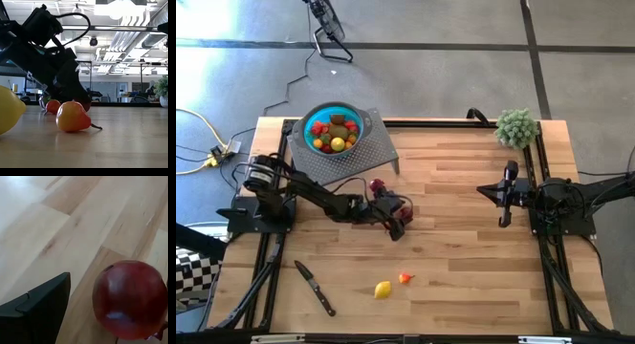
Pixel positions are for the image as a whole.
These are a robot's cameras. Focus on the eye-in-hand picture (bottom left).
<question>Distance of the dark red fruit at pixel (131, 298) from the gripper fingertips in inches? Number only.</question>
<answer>0.9</answer>
